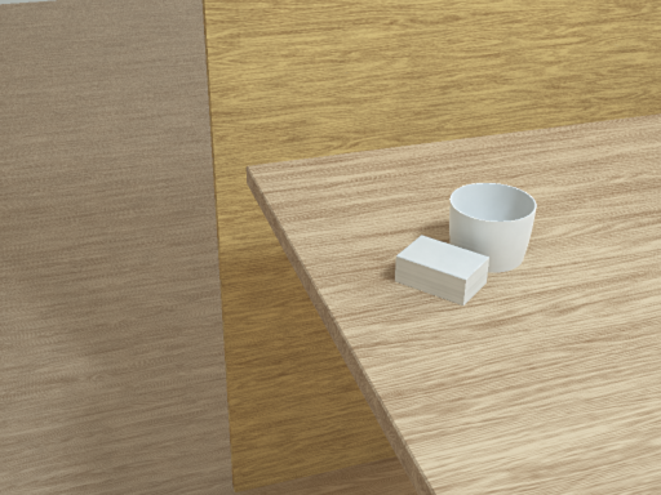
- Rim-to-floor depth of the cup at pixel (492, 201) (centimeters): 6.3
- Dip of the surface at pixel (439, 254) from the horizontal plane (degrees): 0
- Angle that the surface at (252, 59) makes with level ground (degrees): 90
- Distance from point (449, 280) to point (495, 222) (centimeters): 8.5
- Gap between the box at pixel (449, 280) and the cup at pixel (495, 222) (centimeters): 1.2
